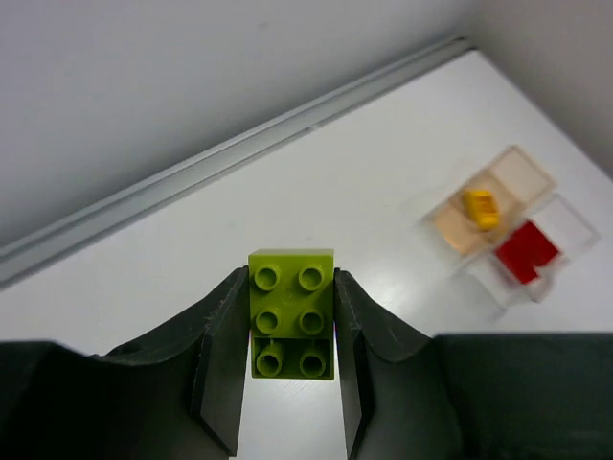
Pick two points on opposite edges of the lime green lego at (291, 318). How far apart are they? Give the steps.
True span ≈ 4.9 cm
Edges: (290, 249), (292, 377)
Span in the image = √((292 − 290)² + (377 − 249)²) = 128 px
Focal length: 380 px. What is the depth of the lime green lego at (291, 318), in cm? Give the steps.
Distance from the camera = focal length × true span ÷ span in the image = 380 × 4.9 ÷ 128 = 14.5 cm
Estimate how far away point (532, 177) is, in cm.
54.5
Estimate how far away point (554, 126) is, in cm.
66.2
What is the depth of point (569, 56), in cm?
63.8
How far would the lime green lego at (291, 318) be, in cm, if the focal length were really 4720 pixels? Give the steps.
Distance from the camera = focal length × true span ÷ span in the image = 4720 × 4.9 ÷ 128 = 180.7 cm
